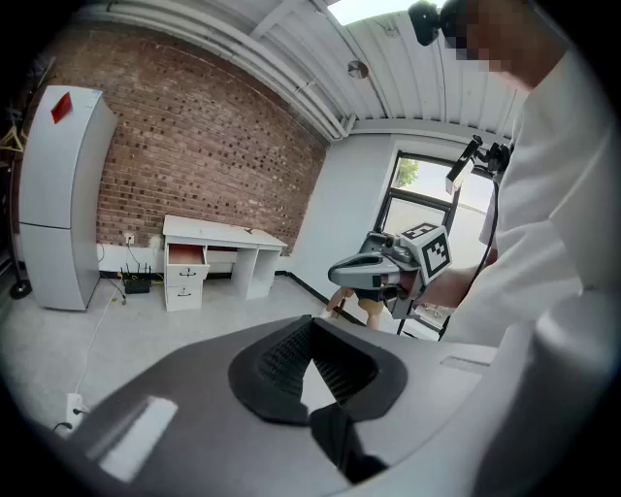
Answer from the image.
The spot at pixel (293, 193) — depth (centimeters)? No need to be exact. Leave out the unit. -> 223
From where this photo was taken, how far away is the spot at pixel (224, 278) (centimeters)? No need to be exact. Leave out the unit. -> 183
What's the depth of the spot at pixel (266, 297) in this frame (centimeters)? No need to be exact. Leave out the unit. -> 182
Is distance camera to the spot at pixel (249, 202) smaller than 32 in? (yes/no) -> no
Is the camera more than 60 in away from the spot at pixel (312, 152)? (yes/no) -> yes
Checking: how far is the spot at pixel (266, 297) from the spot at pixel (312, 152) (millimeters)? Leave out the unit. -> 2315
